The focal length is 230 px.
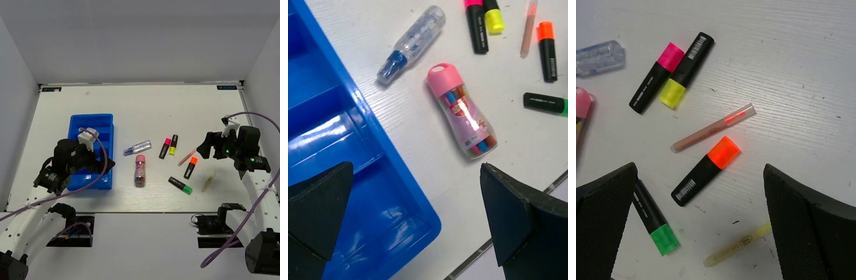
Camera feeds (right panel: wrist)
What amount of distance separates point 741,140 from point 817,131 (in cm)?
8.7

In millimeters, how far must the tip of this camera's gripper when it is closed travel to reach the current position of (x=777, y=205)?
54

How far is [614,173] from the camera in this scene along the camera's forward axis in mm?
120

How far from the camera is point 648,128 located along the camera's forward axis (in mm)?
320

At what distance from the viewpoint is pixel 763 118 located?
0.278 meters

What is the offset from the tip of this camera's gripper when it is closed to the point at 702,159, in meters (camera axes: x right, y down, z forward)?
(-0.006, 0.005, 0.134)

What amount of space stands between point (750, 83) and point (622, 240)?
0.279 meters

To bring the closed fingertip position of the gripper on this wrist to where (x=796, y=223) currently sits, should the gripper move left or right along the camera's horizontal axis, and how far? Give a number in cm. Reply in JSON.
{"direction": "right", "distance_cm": 4.4}

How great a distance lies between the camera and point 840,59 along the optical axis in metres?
0.260

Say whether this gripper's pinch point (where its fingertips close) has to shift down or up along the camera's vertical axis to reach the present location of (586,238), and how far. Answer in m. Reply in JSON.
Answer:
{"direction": "down", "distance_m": 0.020}

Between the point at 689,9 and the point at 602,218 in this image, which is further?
the point at 689,9

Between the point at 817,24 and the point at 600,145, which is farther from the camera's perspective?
the point at 600,145

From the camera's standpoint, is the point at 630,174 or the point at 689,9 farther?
the point at 689,9

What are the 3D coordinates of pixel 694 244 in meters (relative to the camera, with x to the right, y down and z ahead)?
(-0.028, 0.134, 0.289)

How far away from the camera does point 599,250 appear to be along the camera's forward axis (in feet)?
0.319

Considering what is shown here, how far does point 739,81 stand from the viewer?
0.289m

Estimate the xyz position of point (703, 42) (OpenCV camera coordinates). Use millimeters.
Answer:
(-16, -126, 294)

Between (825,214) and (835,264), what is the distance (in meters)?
0.014

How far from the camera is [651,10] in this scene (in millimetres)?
333

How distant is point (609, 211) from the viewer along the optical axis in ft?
0.353

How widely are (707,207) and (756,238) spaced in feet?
0.224

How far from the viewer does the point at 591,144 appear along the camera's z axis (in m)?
0.345

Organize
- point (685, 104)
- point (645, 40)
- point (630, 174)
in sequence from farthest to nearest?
point (645, 40) > point (685, 104) > point (630, 174)

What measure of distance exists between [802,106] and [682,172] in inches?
6.65

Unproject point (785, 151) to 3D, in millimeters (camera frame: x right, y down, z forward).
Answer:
(81, 13, 268)

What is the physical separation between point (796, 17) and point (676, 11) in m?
0.163

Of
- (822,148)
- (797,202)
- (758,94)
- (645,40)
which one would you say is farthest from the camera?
(645,40)
